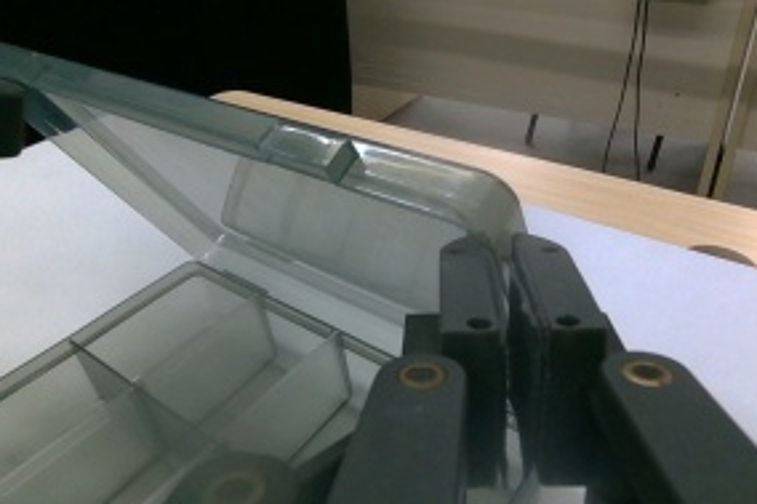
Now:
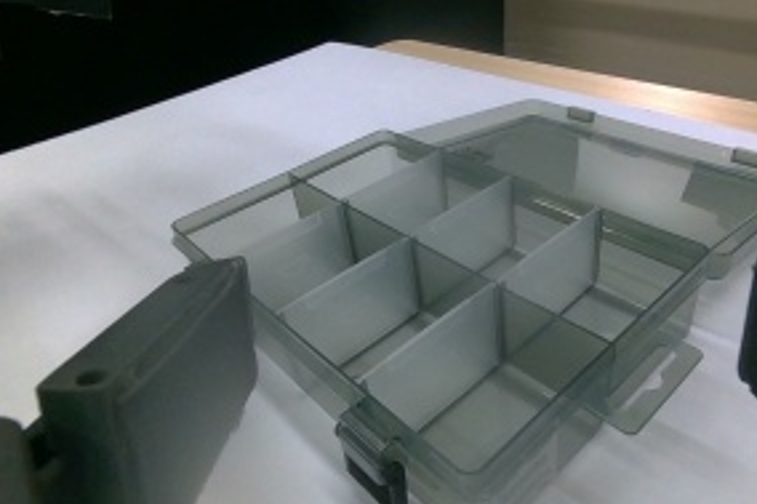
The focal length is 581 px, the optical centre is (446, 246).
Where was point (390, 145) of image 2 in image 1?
[200, 275]
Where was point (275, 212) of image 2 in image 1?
[51, 388]
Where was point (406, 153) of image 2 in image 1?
[220, 288]
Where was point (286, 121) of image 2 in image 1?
[83, 217]
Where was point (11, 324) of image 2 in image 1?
out of view
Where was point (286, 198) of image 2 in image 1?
[65, 368]
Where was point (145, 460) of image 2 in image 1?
on the gripper
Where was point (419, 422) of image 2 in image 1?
out of view
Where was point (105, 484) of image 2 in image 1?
on the gripper
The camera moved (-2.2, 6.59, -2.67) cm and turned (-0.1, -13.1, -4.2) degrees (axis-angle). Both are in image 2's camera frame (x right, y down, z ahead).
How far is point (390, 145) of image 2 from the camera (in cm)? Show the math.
Same point in image 1: (200, 275)
Lens distortion: small
Corrected for the turn = (200, 275) rotated by (0.1, 13.1, 4.2) degrees = (344, 260)
Shift in y = 260 - 145 = 115 px
Pixels from centre = 260 - 246 = 14 px
Depth = (focal length * move down - pixels from centre * move ahead) / shift = (581 * 6.59 - 14 * (-2.67)) / 115 = (3828.79 - (-37.38)) / 115 = 3866.17 / 115 = 33.6 cm
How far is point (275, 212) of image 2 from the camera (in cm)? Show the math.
Same point in image 1: (51, 388)
Lens distortion: small
Corrected for the turn = (51, 388) rotated by (0.1, 13.1, 4.2) degrees = (214, 349)
Shift in y = 349 - 212 = 137 px
Pixels from centre = 349 - 246 = 103 px
Depth = (focal length * move down - pixels from centre * move ahead) / shift = (581 * 6.59 - 103 * (-2.67)) / 137 = (3828.79 - (-275.01)) / 137 = 4103.8 / 137 = 30.0 cm
